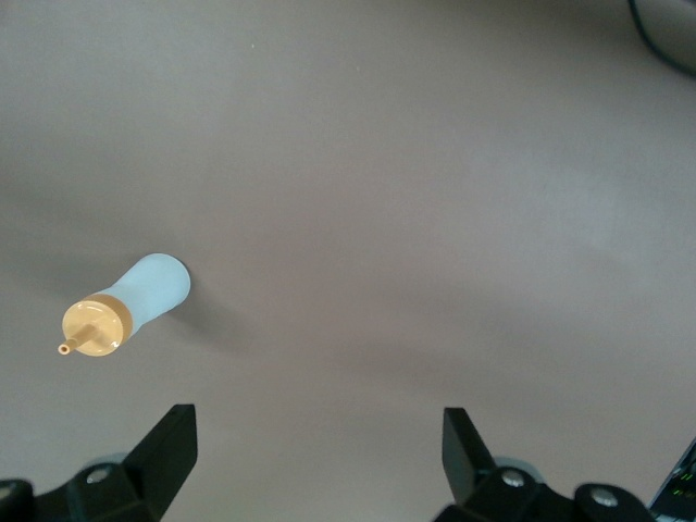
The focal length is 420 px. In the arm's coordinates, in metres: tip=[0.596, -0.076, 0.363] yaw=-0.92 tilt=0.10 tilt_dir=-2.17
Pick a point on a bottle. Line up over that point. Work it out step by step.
Bottle: pixel (110, 315)
Where the gripper would land: (329, 248)
Offset right in the image ~ -0.193 m
Offset up in the image ~ -0.029 m
Image right, in the arm's axes = (cos(yaw), sin(yaw)) = (cos(-0.92), sin(-0.92)) = (0.606, -0.796)
Image up, in the arm's axes = (-sin(yaw), cos(yaw)) = (0.796, 0.606)
Move = offset right * image right + offset up * image up = -0.193 * (0.606, -0.796) + (-0.029) * (0.796, 0.606) = (-0.140, 0.136) m
Target = tip + move = (0.596, -0.076) + (-0.140, 0.136) = (0.456, 0.060) m
Distance to move = sqrt((-0.140)**2 + 0.136**2) = 0.195 m
Already lined up (within 0.02 m)? 0.195 >= 0.02, so no
